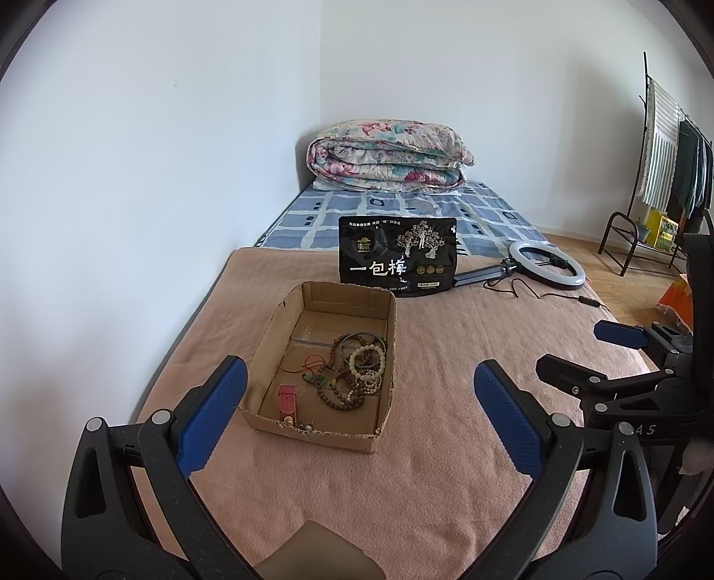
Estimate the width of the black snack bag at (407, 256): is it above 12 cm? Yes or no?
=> yes
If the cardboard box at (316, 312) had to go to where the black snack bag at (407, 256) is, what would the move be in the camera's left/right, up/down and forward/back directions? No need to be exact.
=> right: 17 cm, then up: 10 cm, then forward: 4 cm
